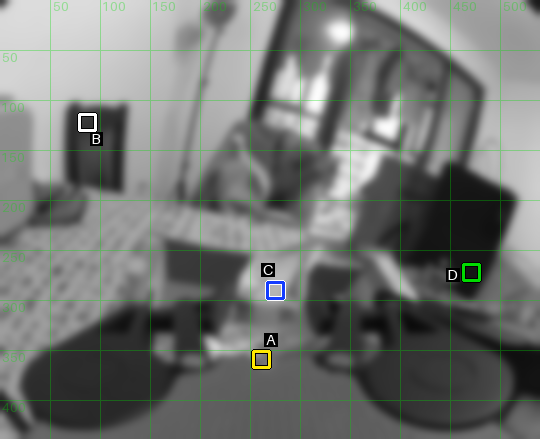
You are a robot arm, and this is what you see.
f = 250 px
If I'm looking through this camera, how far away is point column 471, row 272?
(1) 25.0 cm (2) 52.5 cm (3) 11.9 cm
(2)
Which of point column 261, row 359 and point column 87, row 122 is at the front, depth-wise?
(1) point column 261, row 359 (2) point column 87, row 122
(1)
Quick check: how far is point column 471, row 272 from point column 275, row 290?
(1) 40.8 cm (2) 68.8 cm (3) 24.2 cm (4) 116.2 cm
(2)
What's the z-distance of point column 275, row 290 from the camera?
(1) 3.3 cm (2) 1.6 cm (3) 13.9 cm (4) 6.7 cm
(3)
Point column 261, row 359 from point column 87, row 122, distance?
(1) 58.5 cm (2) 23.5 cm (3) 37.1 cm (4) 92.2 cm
(4)
